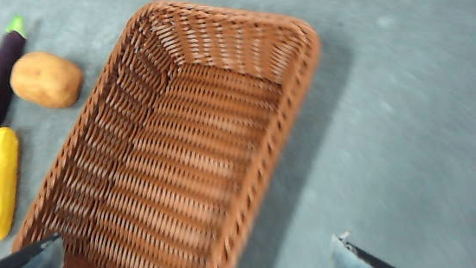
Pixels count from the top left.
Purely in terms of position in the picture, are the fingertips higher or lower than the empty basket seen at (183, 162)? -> lower
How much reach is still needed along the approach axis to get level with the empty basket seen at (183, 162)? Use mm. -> 236
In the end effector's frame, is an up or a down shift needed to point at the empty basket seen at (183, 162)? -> down
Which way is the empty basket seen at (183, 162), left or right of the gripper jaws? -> left
